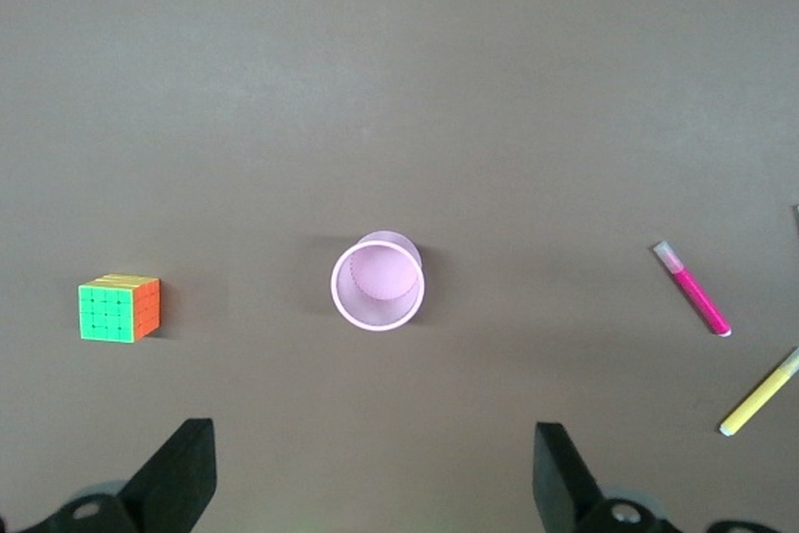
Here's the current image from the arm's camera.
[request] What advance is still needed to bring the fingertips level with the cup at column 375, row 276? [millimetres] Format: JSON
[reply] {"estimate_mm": 442}
